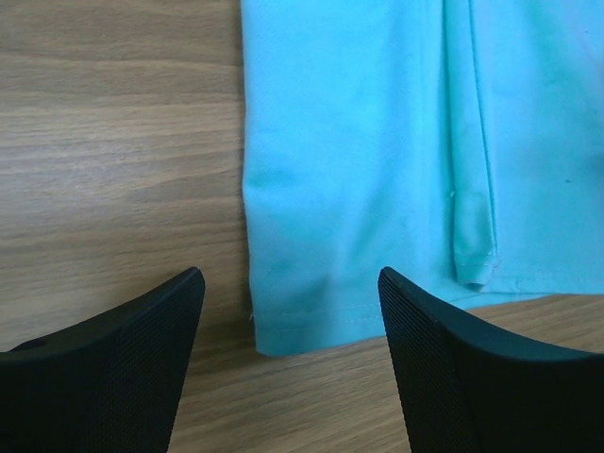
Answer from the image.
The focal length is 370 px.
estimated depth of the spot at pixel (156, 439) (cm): 10.4
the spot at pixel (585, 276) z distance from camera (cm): 21.7
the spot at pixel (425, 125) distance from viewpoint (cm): 18.8
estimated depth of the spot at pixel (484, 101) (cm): 18.7
